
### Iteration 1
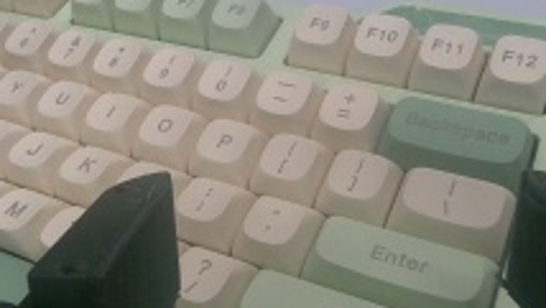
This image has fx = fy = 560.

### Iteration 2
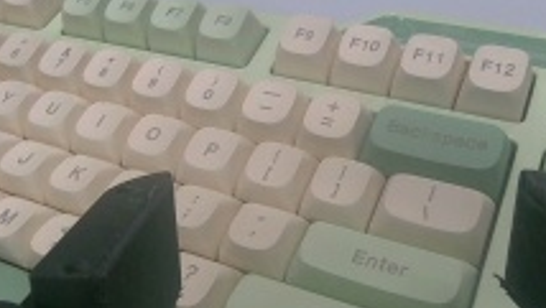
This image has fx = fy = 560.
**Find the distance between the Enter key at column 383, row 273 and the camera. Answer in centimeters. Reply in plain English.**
Its depth is about 12.0 cm.

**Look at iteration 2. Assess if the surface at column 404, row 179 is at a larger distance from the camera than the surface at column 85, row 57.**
no

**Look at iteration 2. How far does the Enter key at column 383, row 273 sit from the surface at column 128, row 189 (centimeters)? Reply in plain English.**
Estimated: 5.9 cm.

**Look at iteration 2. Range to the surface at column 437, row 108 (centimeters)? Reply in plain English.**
Its depth is about 15.5 cm.

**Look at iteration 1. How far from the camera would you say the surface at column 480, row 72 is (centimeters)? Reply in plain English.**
Close to 15.1 cm.

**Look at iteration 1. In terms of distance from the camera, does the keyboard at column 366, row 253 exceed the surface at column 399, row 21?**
no

